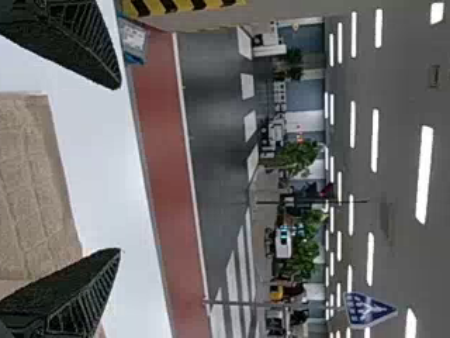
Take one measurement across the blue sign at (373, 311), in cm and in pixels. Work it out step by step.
True size ≈ 48.6 cm
Opposite edges: (346, 311), (397, 311)
Size in pixels = 397 - 346 = 51 px
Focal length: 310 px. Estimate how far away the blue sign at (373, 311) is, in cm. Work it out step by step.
Depth = focal length × true size / size in pixels = 310 × 48.6 / 51 = 295.4 cm
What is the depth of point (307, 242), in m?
11.005
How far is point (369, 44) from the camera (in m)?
6.560
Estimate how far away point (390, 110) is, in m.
5.247
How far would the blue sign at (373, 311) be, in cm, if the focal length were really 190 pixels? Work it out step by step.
Depth = focal length × true size / size in pixels = 190 × 48.6 / 51 = 181.1 cm
